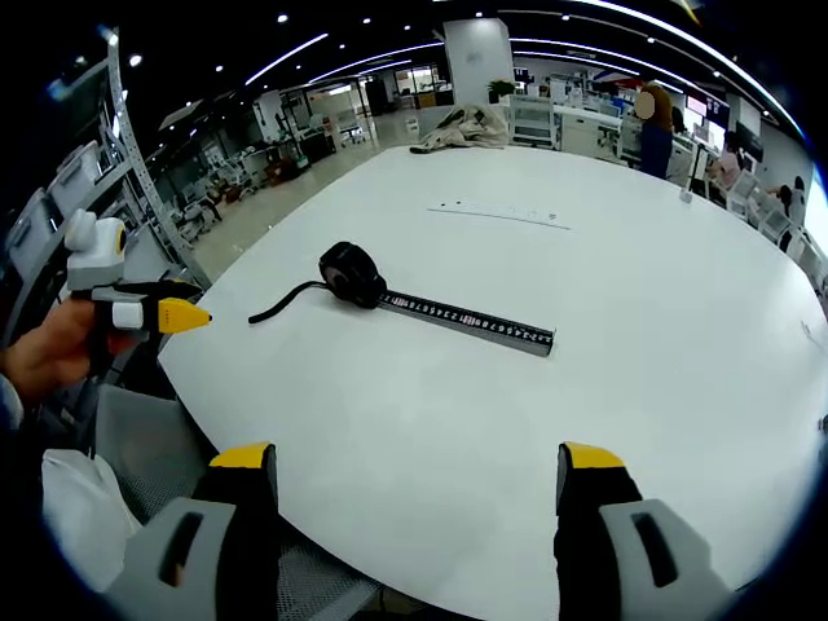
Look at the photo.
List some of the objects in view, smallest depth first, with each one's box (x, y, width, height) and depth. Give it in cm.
black tape measure: [248, 242, 307, 114]; 34.2 cm
beige cloth: [410, 105, 98, 49]; 92.1 cm
white office chair: [507, 94, 48, 53]; 221.5 cm

